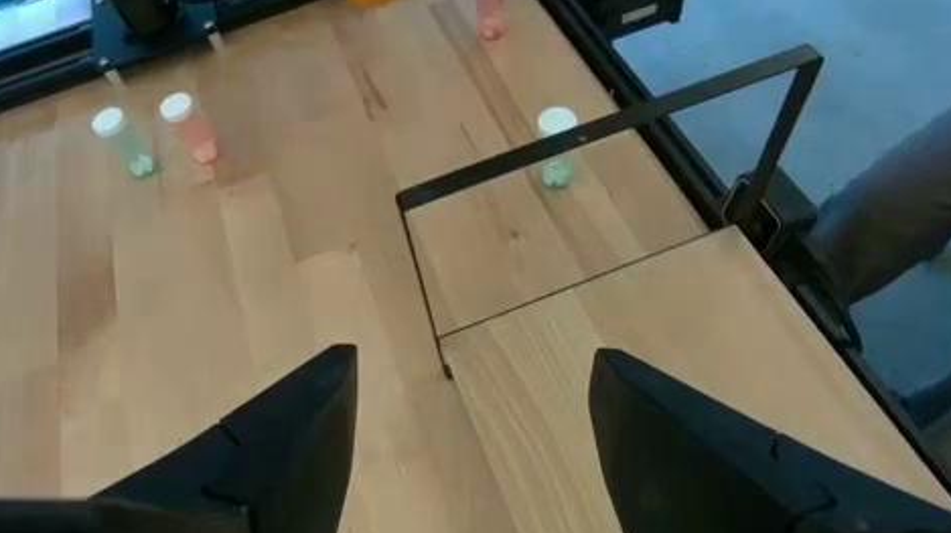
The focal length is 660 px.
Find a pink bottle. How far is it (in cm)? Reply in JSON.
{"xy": [193, 130], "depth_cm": 53.4}
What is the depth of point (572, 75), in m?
0.556
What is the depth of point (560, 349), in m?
0.379
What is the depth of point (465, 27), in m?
0.611
